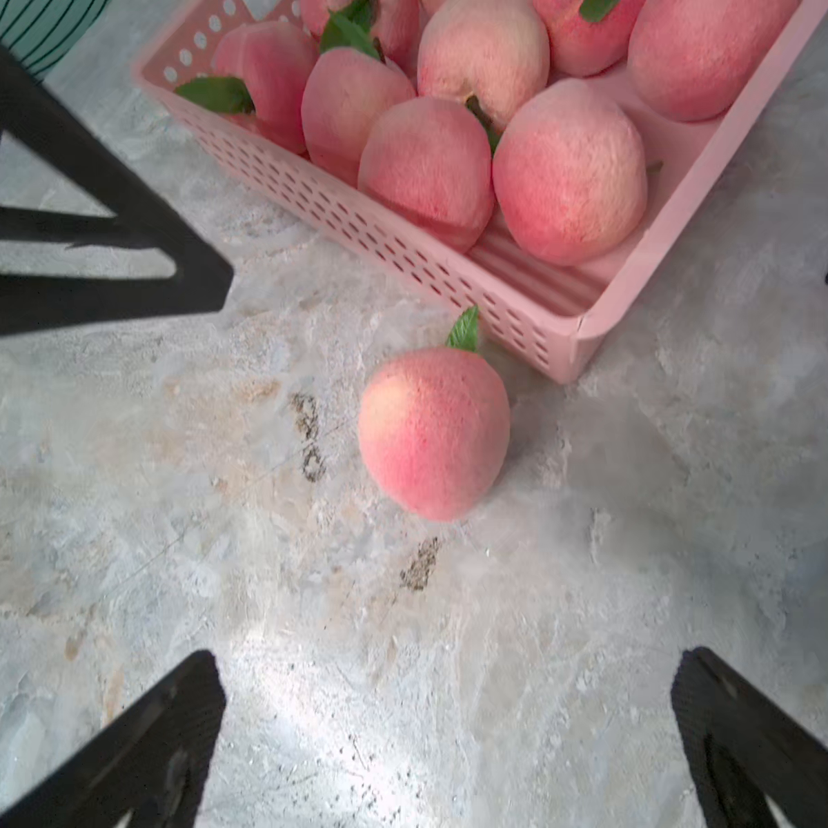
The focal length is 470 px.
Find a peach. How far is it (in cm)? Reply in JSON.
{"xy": [568, 165], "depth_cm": 21.5}
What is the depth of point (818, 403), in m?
0.22
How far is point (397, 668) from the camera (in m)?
0.23
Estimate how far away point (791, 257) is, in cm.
24.8
